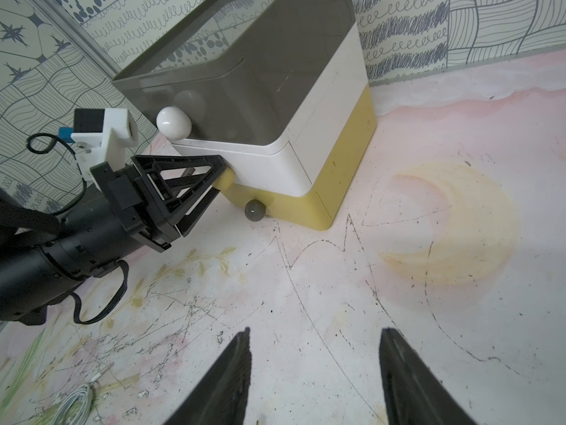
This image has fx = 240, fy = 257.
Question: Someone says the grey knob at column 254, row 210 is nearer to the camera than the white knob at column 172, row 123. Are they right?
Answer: no

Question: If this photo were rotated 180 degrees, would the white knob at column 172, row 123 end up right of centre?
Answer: yes

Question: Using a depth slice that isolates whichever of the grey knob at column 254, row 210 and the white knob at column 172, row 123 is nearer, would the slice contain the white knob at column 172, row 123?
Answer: yes

